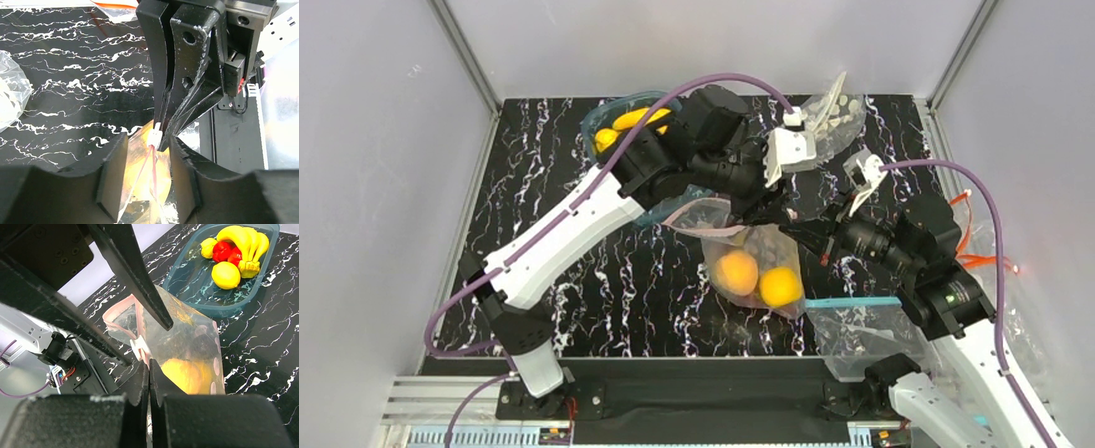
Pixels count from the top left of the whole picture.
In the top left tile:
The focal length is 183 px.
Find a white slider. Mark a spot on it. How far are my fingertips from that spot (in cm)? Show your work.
Where the fingertips would meet: pixel (147, 137), depth ≈ 14.9 cm
White slider: pixel (157, 136), depth ≈ 15.7 cm
Forward = object depth - fingertip depth = 15.7 - 14.9 = 0.8 cm
Right of the fingertips ≈ 0.8 cm
Down from the fingertips ≈ 0.1 cm
Distance = sqrt(forward^2 + right^2 + down^2) = sqrt(0.8^2 + 0.8^2 + 0.1^2) = 1.1 cm
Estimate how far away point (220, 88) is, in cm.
15.3
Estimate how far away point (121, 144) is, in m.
0.115
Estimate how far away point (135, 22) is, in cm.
55.3
